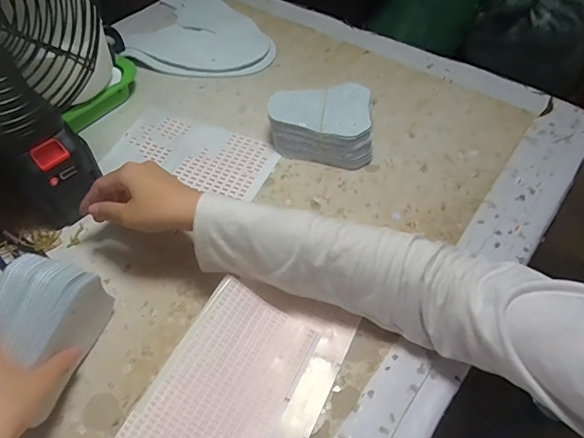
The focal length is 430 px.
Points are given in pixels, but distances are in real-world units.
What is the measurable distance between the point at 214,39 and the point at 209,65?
0.068 meters

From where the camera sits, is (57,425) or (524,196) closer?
(57,425)

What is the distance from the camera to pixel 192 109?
600mm

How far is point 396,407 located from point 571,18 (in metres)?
1.802

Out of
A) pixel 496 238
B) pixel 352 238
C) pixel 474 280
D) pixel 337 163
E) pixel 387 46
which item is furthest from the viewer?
pixel 387 46

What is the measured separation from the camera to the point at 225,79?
24.93 inches

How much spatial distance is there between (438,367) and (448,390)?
2.0 centimetres

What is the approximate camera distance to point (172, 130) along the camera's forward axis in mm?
570

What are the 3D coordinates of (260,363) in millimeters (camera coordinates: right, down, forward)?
(-28, 128, 381)

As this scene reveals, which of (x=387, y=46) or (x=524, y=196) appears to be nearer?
(x=524, y=196)

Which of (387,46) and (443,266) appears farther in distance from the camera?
(387,46)

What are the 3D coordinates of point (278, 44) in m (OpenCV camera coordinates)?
(-0.021, -0.277, 0.681)

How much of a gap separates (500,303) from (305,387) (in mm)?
177

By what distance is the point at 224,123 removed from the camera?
58.3 cm

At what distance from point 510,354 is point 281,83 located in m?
0.465

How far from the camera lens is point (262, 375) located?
1.237 feet

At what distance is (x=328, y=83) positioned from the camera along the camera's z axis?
0.604 m

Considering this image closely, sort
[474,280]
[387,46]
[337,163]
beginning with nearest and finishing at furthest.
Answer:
[474,280] → [337,163] → [387,46]

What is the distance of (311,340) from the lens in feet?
1.311

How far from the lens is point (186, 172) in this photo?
52.6 centimetres

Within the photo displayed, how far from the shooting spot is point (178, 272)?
44.9 centimetres

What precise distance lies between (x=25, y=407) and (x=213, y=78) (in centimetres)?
48.7

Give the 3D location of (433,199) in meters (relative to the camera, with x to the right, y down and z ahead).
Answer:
(0.160, -0.023, 0.495)
